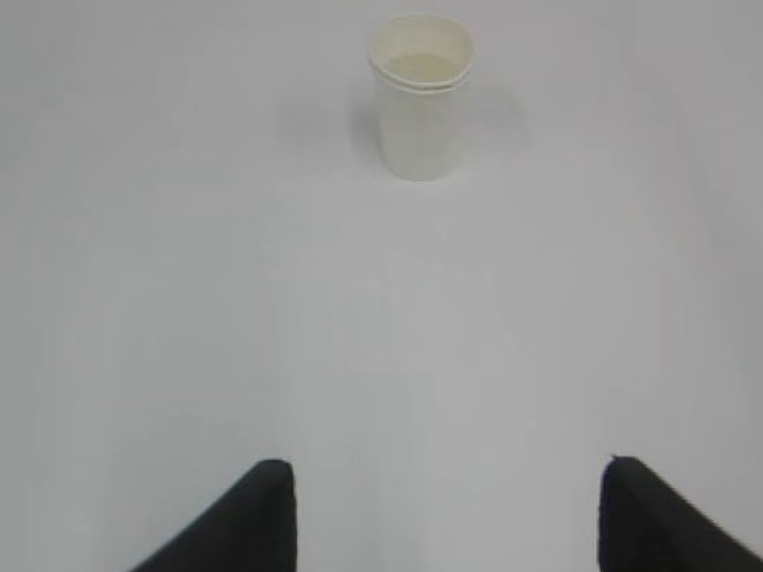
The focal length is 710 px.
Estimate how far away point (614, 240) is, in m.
0.477
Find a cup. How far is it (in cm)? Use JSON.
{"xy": [421, 54], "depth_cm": 48.7}
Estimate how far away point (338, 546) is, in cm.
35.6
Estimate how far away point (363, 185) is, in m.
0.498
